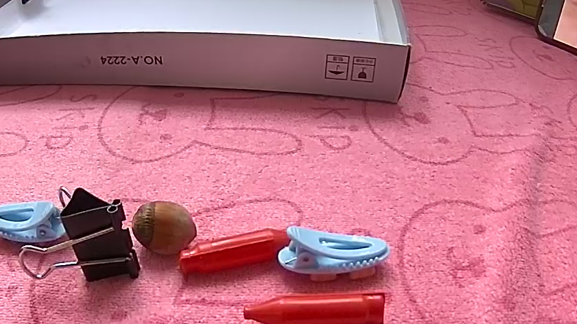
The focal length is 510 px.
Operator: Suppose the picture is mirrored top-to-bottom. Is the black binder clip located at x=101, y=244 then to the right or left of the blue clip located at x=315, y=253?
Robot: left
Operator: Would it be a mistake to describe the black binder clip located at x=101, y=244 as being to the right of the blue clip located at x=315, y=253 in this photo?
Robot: yes
